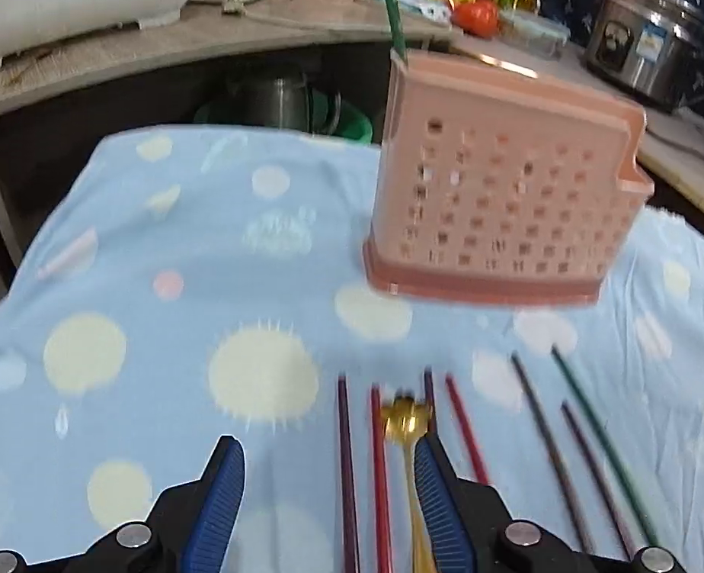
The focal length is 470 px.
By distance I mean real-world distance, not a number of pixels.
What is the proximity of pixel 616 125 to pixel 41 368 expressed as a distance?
0.362m

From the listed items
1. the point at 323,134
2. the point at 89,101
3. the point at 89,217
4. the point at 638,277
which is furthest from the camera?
the point at 323,134

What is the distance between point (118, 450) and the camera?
0.671 ft

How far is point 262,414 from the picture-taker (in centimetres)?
23.5

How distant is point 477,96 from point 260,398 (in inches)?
7.71

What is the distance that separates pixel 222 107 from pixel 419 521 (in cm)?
80.7

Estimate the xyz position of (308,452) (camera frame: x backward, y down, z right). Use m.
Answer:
(-0.225, 0.083, -0.022)

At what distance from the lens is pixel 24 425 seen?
0.658ft

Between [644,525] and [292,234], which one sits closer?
[644,525]

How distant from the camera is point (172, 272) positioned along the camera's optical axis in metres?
0.293

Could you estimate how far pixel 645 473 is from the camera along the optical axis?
9.29 inches

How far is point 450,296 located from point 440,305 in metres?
0.011

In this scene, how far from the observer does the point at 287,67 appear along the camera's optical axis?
0.778m

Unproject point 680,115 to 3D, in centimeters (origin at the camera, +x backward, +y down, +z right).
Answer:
(-86.7, -42.3, 78.8)

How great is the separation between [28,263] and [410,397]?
28.6cm

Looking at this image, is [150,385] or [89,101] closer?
[150,385]

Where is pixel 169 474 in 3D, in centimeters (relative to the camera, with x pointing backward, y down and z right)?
(-20.2, 9.0, -8.8)

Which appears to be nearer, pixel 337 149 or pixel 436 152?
pixel 436 152

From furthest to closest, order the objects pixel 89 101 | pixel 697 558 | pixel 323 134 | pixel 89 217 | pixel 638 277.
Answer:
pixel 323 134, pixel 89 101, pixel 638 277, pixel 89 217, pixel 697 558

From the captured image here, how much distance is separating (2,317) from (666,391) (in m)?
0.462

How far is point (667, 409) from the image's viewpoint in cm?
27.0

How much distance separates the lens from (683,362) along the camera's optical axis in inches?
12.09

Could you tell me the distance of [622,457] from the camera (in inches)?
9.54
